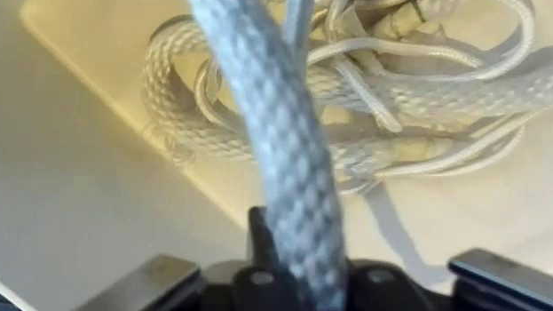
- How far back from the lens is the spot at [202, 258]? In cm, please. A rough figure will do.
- approx. 44 cm
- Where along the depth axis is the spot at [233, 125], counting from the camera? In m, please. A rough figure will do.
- approx. 0.42 m
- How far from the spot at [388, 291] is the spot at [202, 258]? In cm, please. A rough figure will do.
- approx. 32 cm
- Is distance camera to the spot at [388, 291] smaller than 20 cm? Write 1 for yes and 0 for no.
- 1
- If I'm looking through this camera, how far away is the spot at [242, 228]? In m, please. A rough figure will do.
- approx. 0.47 m
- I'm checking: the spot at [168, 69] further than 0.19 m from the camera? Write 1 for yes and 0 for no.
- 1
